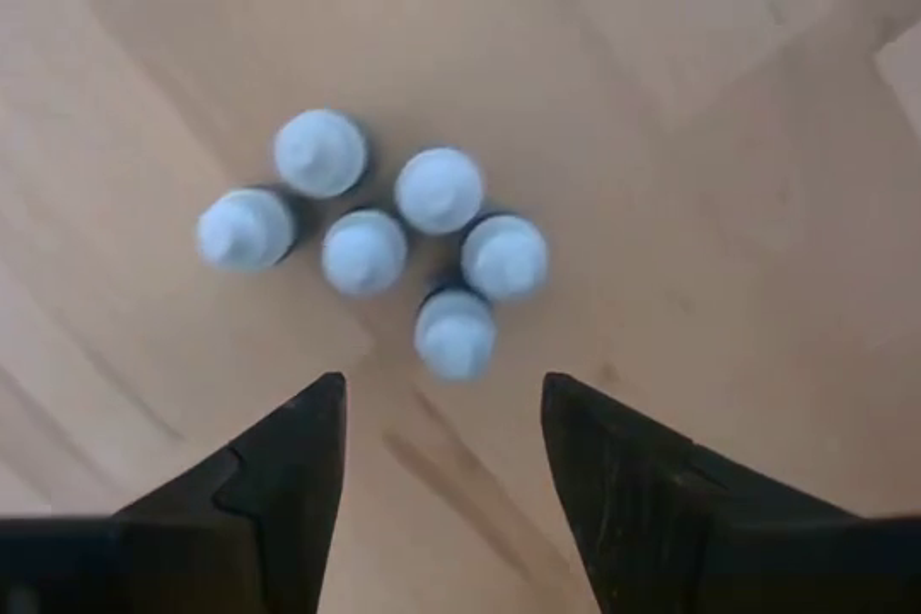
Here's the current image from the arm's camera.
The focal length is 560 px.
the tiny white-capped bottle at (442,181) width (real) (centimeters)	1.7
